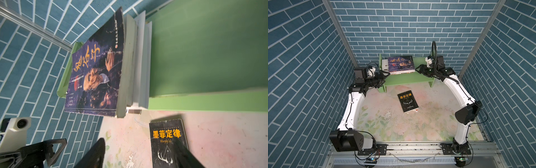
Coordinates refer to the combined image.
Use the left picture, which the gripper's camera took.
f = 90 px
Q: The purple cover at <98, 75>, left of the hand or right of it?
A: Left.
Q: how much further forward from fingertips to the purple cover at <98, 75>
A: Approx. 0.091 meters.
